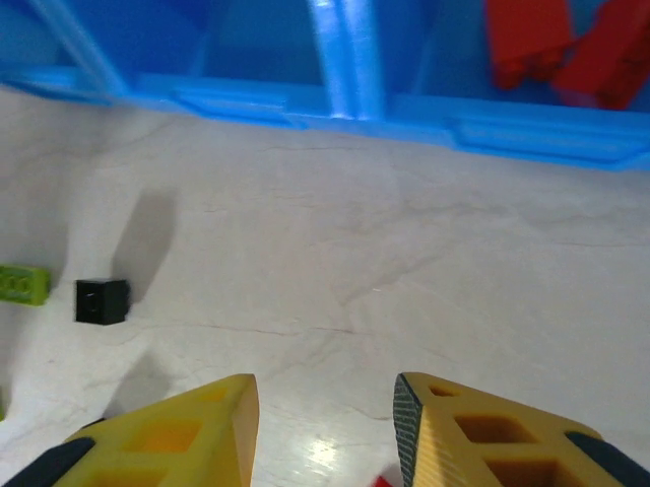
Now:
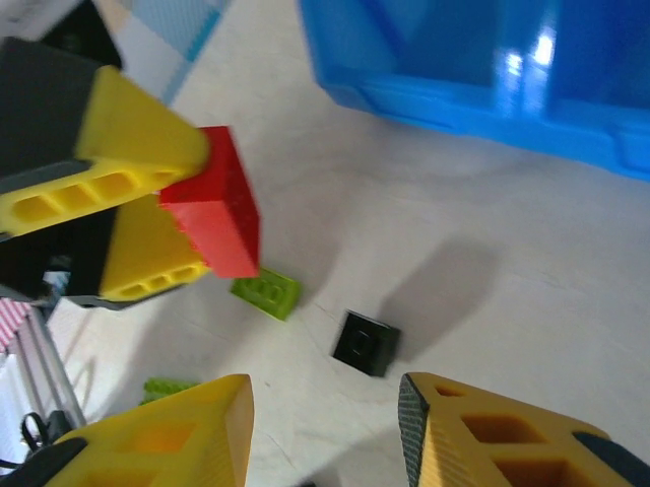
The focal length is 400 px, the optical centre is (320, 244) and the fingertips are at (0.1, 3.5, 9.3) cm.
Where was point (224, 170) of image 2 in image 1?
out of view
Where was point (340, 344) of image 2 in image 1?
[79, 309]
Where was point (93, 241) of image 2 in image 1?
out of view
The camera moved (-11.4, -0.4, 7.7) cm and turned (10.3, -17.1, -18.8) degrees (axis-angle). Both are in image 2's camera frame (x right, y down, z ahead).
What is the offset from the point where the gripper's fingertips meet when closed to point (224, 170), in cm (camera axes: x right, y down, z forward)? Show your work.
Same point in image 1: out of view, so can't triangulate
Depth by eye ≈ 13.5 cm
Right of the camera = (x − centre x) × depth / focal length = (224 − 320) × 13.5 / 400 = -3.2 cm
Down from the camera = (y − centre y) × depth / focal length = (170 − 244) × 13.5 / 400 = -2.5 cm
Offset = (right, down, depth) − fingertips = (-3.2, -2.5, 13.5) − (0.1, 3.5, 9.3) = (-3.3, -6.0, 4.2) cm
Between the fingers? no
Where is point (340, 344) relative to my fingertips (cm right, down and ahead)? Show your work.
Same point in image 1: (79, 309)
Lens distortion: small
Corrected for the turn = (79, 309) rotated by (-10.3, 17.1, 18.8) degrees = (197, 315)
Shift in x = 197 − 340 = -143 px
Pixels from centre = 197 − 320 = -123 px
Depth = (focal length × move right − pixels from centre × move ahead) / shift = (400 × (-11.4) − (-123) × 7.7) / (-143) = (-4560 − (-947.1)) / (-143) = -3612.9 / (-143) = 25.3 cm
Right of the camera = (x − centre x) × depth / focal length = (340 − 320) × 25.3 / 400 = 1.3 cm
Down from the camera = (y − centre y) × depth / focal length = (344 − 244) × 25.3 / 400 = 6.3 cm
Offset = (right, down, depth) − fingertips = (1.3, 6.3, 25.3) − (0.1, 3.5, 9.3) = (1.2, 2.8, 16.0) cm
Between the fingers? no
